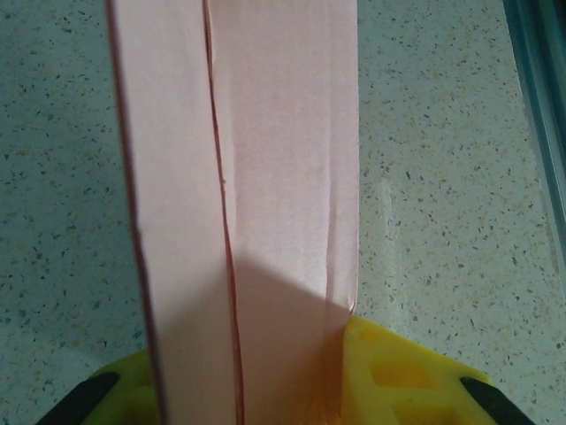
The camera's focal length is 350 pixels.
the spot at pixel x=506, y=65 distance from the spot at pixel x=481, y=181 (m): 0.104
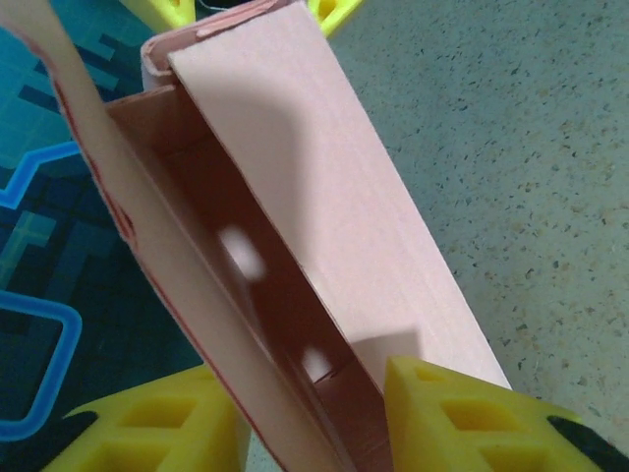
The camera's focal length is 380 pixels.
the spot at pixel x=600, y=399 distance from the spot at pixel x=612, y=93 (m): 0.115
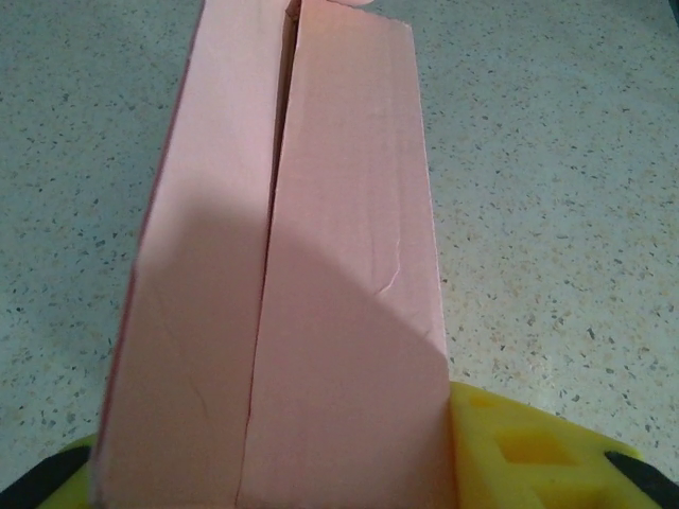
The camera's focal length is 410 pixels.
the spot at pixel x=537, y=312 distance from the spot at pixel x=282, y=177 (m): 0.159
